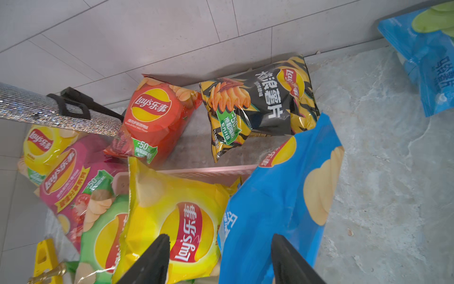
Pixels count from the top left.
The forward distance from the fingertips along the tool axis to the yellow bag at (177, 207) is 91 millimeters.
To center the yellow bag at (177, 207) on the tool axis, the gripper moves 57 millimeters to the left and 66 millimeters down.
